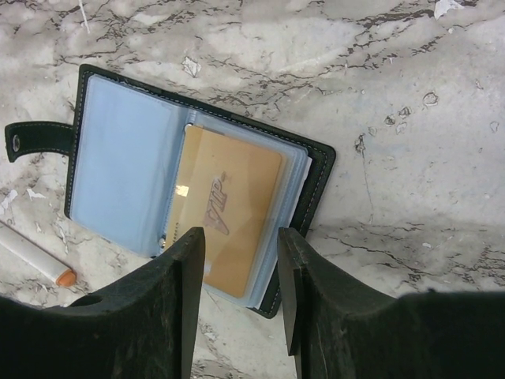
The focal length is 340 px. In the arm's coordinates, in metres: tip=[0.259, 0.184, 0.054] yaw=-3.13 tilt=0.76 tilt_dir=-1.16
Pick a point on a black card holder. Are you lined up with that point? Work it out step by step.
Black card holder: at (32, 136)
Spot straight below the gripper: (264, 217)
Error right in the picture ≈ -0.146 m
Error up in the picture ≈ 0.042 m
Picture right, in the arm's axes = (cos(yaw), sin(yaw)) = (cos(-3.13), sin(-3.13)) = (-1.000, -0.012)
Picture up, in the arm's axes = (-sin(yaw), cos(yaw)) = (0.012, -1.000)
Move = error right * picture right + error up * picture up = -0.146 * (-1.000, -0.012) + 0.042 * (0.012, -1.000) = (0.147, -0.040) m
Goal = tip + move = (0.259, 0.184) + (0.147, -0.040) = (0.406, 0.144) m
Length of the move = sqrt(0.147^2 + (-0.040)^2) = 0.152 m
Lined up (within 0.02 m)? 0.152 >= 0.02, so no
